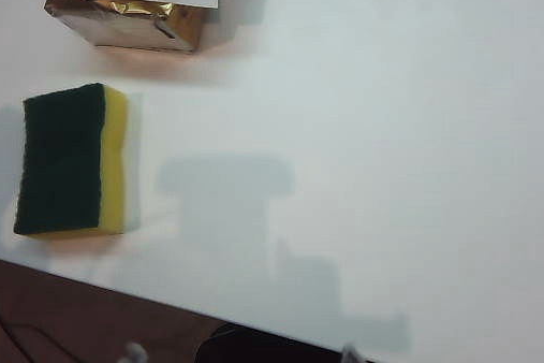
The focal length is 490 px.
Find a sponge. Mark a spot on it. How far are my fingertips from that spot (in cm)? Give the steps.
Where the fingertips would meet: pixel (247, 353), depth ≈ 9.6 cm
Sponge: pixel (73, 176), depth ≈ 33.6 cm
Forward = object depth - fingertip depth = 33.6 - 9.6 = 24.0 cm
Right of the fingertips ≈ -14.2 cm
Down from the fingertips ≈ -2.8 cm
Straight-line distance = √(forward² + right² + down²) = √(24.0² + (-14.2)² + (-2.8)²) = 28.0 cm
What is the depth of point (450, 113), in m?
0.28
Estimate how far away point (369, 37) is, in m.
0.31
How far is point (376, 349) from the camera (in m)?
0.27
